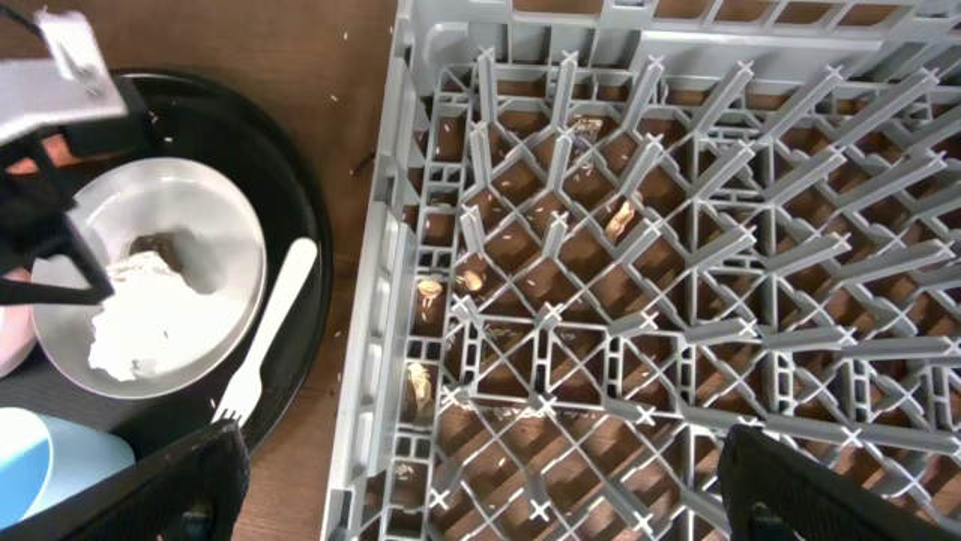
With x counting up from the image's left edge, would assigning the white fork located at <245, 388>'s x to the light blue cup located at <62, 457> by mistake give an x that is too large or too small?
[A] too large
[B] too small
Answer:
A
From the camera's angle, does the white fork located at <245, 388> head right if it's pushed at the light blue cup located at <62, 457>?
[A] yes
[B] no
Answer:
B
